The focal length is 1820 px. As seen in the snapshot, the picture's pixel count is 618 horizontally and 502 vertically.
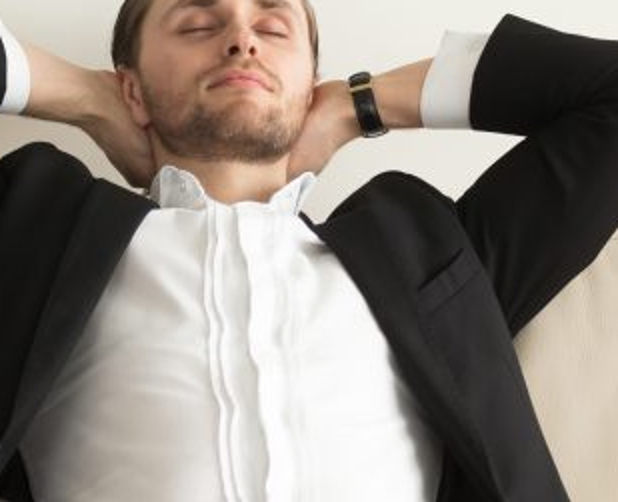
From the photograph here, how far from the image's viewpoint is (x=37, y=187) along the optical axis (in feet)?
6.98

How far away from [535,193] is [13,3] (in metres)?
0.82

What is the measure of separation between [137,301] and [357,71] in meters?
0.67

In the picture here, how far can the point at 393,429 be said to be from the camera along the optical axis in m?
2.02

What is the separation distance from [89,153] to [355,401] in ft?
2.36

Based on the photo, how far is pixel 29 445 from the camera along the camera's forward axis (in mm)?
2027

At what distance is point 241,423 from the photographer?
194 centimetres

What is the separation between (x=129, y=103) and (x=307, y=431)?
0.62 m

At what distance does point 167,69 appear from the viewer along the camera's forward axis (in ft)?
7.57

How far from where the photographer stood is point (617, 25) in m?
2.61

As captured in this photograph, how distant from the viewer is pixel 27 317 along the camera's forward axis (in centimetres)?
200

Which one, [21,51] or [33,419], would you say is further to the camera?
[21,51]

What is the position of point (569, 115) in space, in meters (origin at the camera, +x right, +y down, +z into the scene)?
(0.32, -0.17, 2.29)

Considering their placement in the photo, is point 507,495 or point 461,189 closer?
point 507,495

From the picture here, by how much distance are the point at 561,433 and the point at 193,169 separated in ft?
1.86

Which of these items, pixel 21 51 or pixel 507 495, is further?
pixel 21 51

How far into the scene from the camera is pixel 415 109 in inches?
92.9

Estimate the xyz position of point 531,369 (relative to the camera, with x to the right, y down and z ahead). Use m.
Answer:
(0.26, 0.14, 2.17)

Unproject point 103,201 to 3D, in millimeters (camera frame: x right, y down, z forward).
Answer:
(-237, -58, 2099)

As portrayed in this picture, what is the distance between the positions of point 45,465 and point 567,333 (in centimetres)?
64

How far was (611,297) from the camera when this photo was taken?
220 cm
